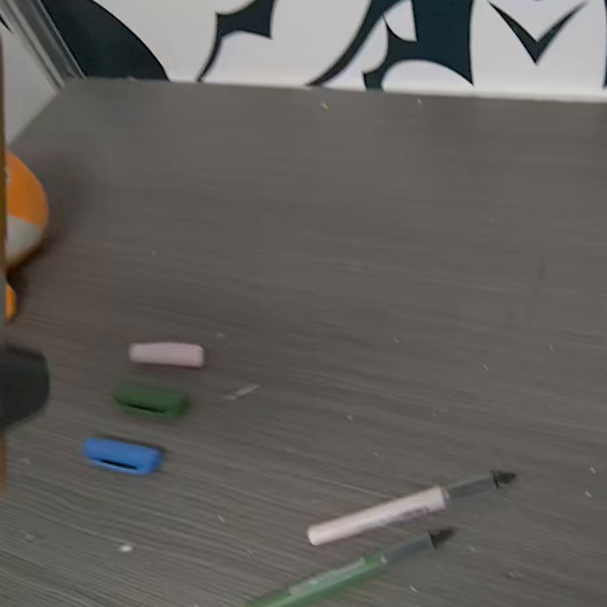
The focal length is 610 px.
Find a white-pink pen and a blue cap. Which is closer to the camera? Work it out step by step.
White-pink pen: pixel (434, 499), depth ≈ 34.7 cm
Blue cap: pixel (127, 457), depth ≈ 40.3 cm
Comparison: 34.7 < 40.3
Closer to the camera: white-pink pen
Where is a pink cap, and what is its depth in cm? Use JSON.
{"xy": [145, 352], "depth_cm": 45.3}
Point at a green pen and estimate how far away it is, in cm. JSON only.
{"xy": [278, 604], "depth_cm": 33.1}
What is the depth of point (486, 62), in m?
0.583
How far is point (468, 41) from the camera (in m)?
0.574
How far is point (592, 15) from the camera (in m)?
0.519
